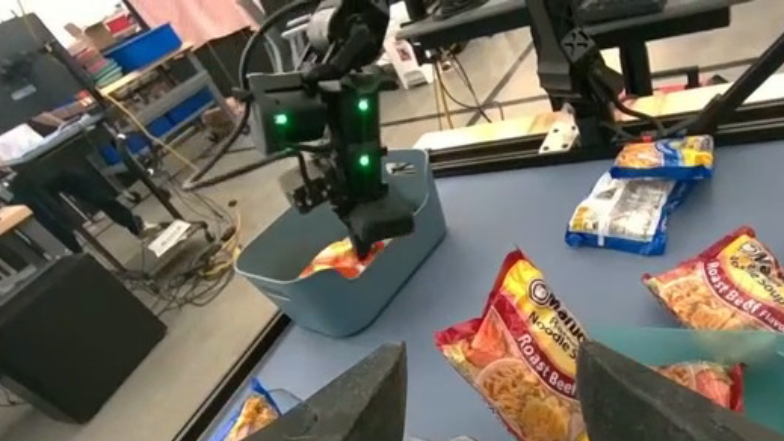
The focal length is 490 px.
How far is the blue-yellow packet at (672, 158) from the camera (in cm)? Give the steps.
Physical size ≈ 10.1 cm
Endpoints: (617, 158), (712, 158)
Apparent size = 712 − 617 = 95 px
Depth = focal length × physical size / apparent size = 490 × 10.1 / 95 = 52.1 cm
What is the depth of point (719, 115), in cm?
59.9
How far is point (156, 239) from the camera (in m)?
3.311
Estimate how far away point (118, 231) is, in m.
3.634
